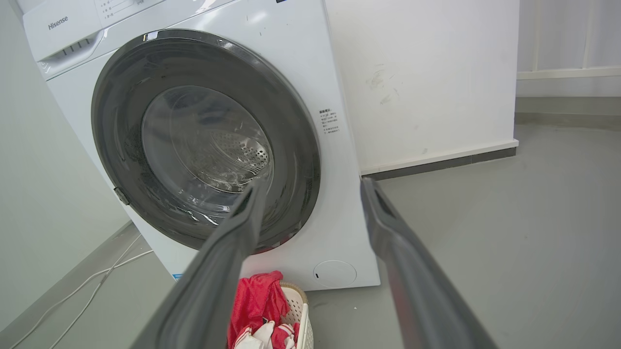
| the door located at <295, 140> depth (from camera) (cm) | 42.5 |
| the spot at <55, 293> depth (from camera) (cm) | 97.7 |
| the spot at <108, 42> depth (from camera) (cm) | 42.9 |
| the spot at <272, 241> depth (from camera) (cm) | 53.2 |
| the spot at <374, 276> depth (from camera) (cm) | 62.1 |
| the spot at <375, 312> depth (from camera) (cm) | 60.6 |
